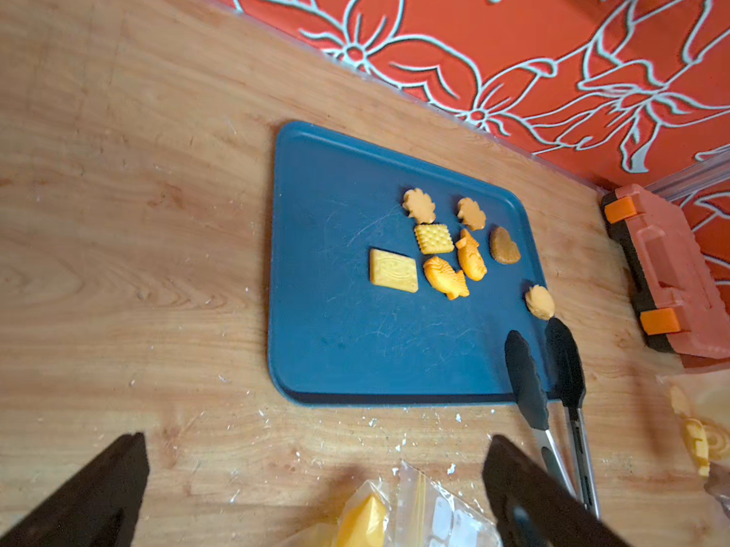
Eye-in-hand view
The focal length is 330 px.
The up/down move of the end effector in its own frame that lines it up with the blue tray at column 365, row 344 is 11.4 cm down.
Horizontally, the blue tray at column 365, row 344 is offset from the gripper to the right.
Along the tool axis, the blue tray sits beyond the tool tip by 18.2 cm.
